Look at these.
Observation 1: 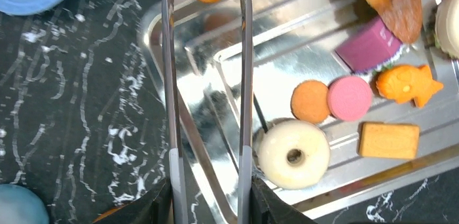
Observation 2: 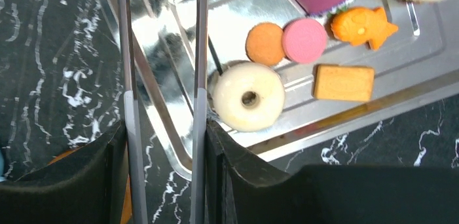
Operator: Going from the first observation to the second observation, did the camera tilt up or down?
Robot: down
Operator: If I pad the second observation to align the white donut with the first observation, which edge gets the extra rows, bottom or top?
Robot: top
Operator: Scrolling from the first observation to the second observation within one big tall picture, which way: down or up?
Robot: down
